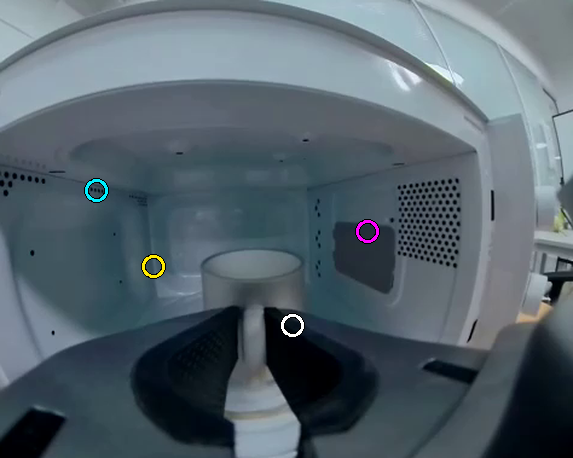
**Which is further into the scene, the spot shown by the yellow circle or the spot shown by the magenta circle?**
the spot shown by the yellow circle

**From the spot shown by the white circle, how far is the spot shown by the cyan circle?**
22.2 centimetres

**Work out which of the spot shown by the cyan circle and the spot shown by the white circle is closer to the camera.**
the spot shown by the white circle

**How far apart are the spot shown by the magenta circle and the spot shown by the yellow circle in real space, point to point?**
32.1 centimetres

